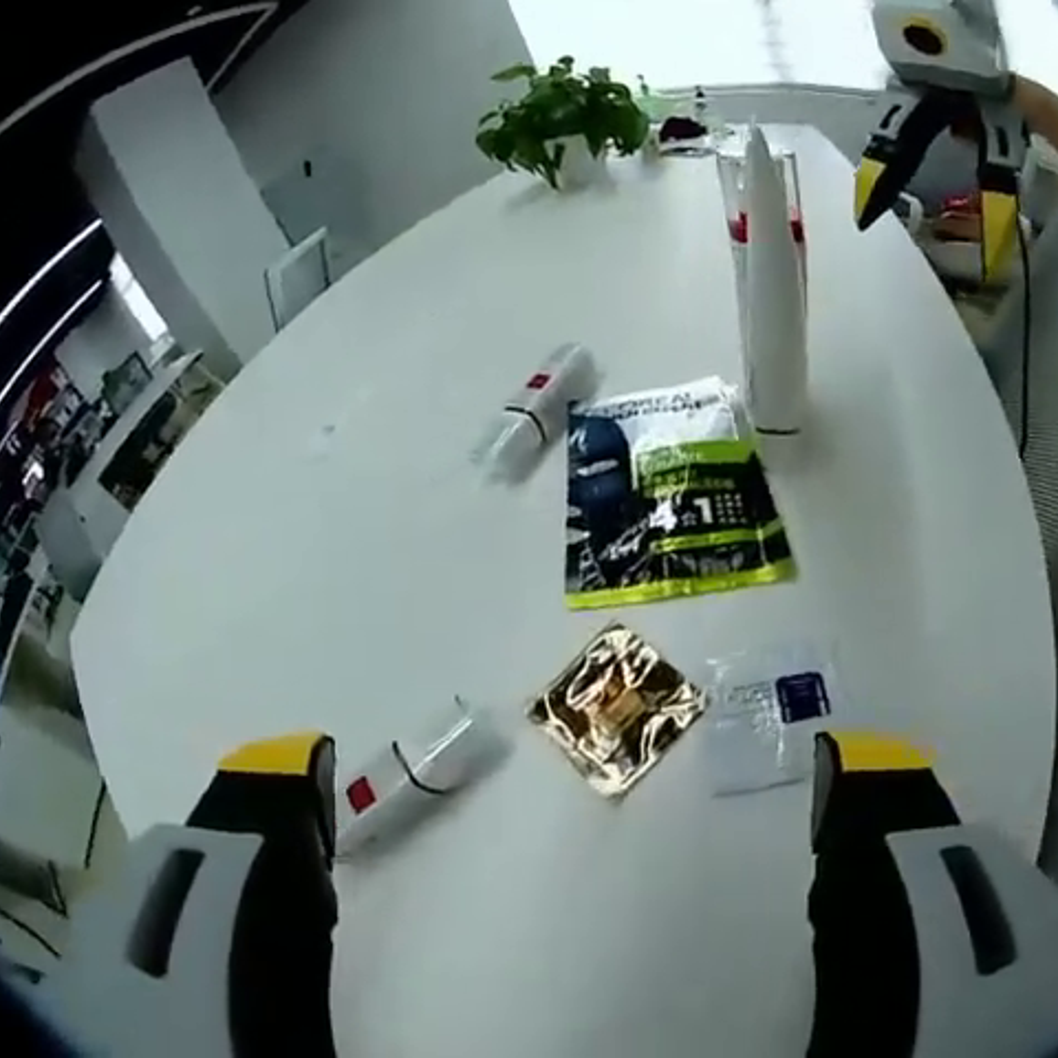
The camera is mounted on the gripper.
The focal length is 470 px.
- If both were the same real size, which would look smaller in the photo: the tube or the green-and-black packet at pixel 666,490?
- the green-and-black packet
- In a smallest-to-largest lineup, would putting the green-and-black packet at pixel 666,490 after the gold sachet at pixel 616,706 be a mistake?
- no
